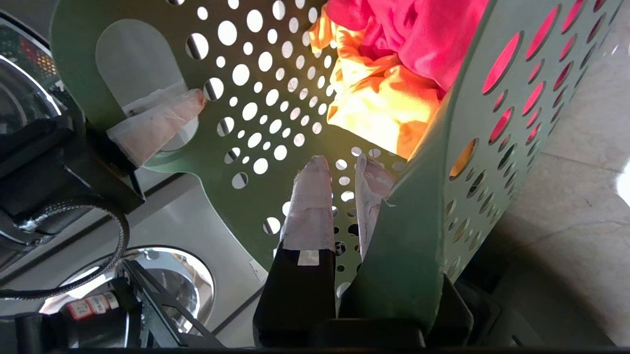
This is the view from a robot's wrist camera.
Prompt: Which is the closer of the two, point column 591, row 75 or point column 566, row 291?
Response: point column 591, row 75

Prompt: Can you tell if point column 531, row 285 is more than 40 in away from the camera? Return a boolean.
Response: false

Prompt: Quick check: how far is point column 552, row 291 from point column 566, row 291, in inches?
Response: approx. 0.7 in

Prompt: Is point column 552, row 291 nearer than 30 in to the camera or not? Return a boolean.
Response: true

